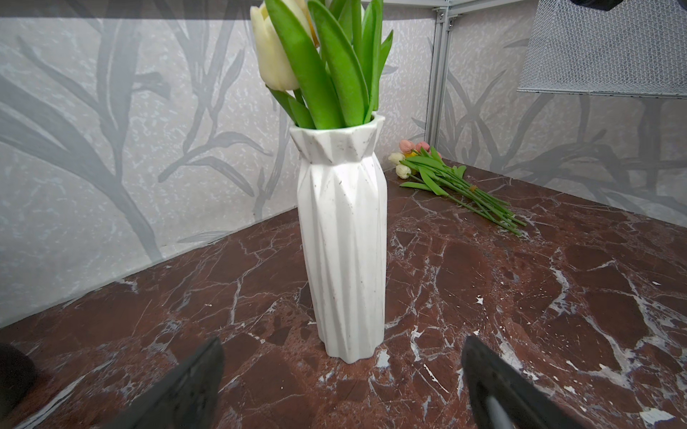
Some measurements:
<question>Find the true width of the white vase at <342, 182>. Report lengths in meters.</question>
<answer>0.073 meters</answer>
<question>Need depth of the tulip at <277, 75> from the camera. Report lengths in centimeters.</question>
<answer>14.9 centimeters</answer>
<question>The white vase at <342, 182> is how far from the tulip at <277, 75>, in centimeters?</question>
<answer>7.4 centimeters</answer>
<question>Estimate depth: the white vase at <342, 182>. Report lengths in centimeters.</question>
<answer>16.8 centimeters</answer>
